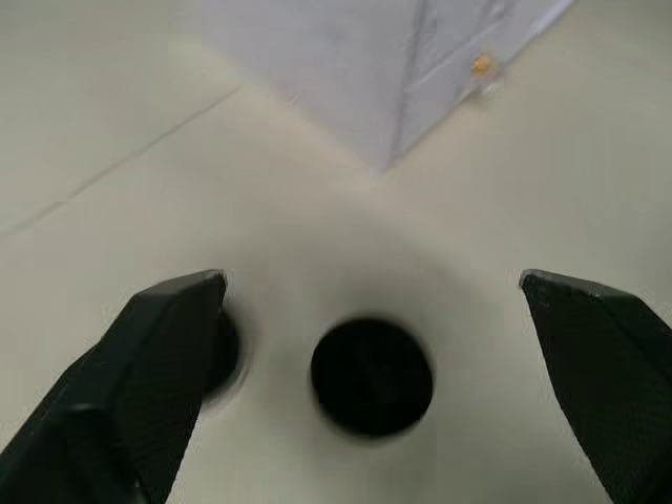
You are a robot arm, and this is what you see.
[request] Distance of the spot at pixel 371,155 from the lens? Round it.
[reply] approximately 0.24 m
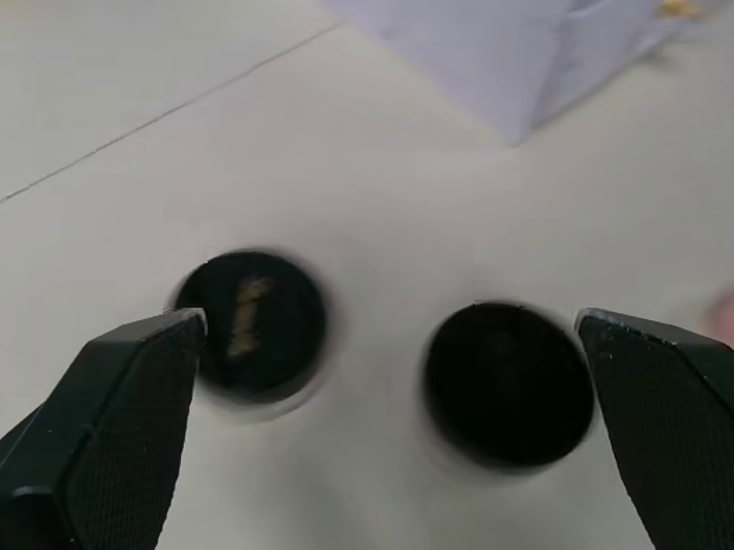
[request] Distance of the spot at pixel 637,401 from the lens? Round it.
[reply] approximately 0.08 m
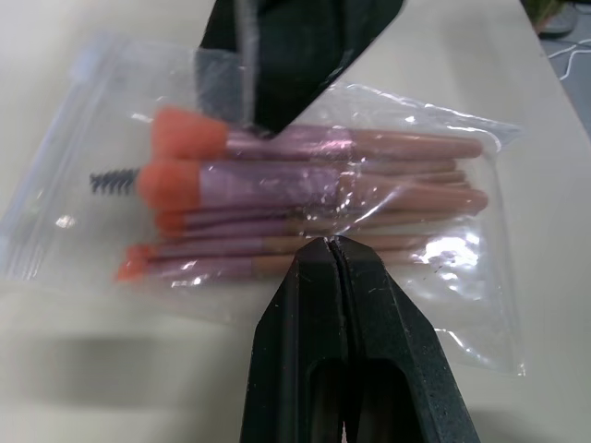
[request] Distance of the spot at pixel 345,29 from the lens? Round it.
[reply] approximately 0.07 m
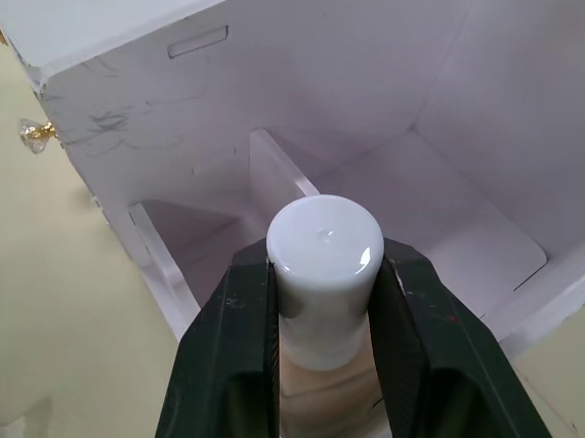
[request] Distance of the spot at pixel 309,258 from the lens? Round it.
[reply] approximately 0.08 m
